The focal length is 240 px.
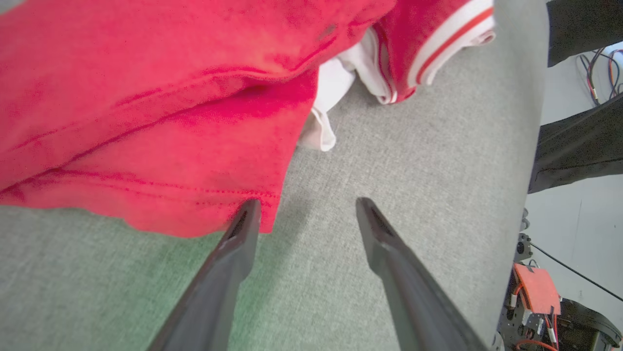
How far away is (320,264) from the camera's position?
13.6cm

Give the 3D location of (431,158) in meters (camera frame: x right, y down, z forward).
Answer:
(0.088, -0.008, 0.174)

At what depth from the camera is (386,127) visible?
0.532ft

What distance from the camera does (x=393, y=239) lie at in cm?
8.0

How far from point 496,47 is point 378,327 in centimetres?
25.7

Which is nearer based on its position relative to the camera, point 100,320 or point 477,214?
point 100,320

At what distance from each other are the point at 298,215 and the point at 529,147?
23.8 centimetres

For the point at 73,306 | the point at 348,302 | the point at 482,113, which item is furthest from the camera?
the point at 482,113

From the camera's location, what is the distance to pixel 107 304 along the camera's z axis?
10.5 centimetres

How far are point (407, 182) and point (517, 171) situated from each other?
13.4 centimetres

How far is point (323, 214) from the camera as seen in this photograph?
0.460 feet

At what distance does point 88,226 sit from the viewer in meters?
0.11

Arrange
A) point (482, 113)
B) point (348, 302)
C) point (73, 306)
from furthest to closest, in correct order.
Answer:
point (482, 113) > point (348, 302) > point (73, 306)

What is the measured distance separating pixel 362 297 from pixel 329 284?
2.4 centimetres

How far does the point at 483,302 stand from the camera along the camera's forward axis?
7.36 inches

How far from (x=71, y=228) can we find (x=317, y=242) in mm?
119

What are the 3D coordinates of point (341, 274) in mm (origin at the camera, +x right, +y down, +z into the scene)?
(18, 61, 140)

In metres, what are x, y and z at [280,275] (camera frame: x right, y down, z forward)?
(-0.016, 0.056, 0.128)

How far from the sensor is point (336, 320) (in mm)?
136

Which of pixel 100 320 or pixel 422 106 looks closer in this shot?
pixel 100 320

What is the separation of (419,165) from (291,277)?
0.11 m

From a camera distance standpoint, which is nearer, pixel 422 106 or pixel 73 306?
pixel 73 306

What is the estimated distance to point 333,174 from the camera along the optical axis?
0.14 metres
